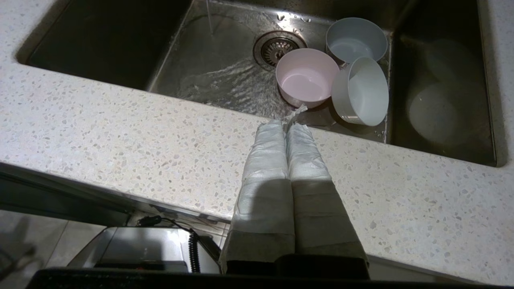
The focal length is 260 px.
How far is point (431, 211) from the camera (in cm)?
20.4
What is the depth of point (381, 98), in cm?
46.1
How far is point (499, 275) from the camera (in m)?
0.186
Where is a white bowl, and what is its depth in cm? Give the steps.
Pixel: (307, 69)
Opposite edges: (294, 106), (314, 49)
Size in the image = sqrt((314 - 294)^2 + (106 - 49)^2) = 60 px
Physical size ≈ 11.3 cm
Distance = focal length * physical size / size in the image = 260 * 11.3 / 60 = 49.0 cm
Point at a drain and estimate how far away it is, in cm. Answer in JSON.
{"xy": [277, 42], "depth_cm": 55.6}
